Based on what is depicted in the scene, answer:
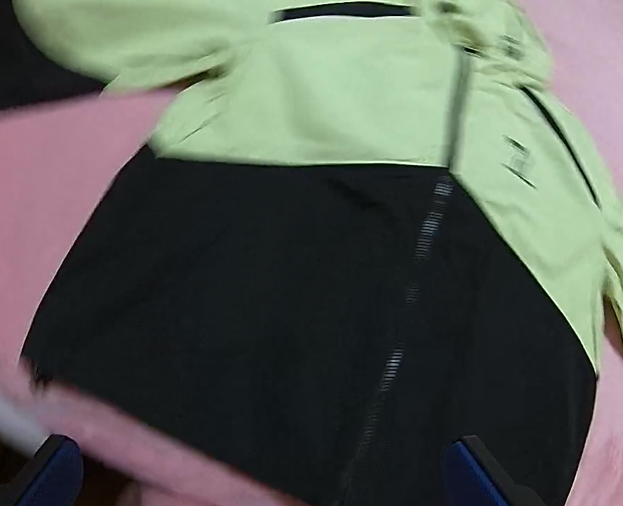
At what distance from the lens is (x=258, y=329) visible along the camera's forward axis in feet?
1.119

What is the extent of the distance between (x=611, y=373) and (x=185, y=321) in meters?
0.527

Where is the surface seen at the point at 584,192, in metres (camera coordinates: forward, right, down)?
(0.520, 0.384, -0.098)

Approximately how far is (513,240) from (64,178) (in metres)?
0.465

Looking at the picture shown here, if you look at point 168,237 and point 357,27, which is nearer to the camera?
point 168,237

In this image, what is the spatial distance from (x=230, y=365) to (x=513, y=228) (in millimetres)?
348

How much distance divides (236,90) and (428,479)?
1.355 feet

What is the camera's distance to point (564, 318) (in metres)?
0.446

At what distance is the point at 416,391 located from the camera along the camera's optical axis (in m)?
0.363

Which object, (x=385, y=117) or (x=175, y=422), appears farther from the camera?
(x=385, y=117)

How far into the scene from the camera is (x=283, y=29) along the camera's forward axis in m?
0.460

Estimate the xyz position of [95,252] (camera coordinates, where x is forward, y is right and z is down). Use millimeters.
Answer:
(328, -177, -4)

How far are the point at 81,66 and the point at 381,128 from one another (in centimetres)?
32.7

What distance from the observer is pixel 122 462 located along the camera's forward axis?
11.49 inches

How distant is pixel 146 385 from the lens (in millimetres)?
302

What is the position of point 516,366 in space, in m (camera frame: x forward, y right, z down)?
(0.404, 0.215, 0.109)

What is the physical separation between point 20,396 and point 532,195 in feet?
1.911

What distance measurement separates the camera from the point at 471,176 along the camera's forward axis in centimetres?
47.0

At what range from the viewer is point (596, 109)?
2.042 ft

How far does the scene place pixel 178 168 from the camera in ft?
1.244
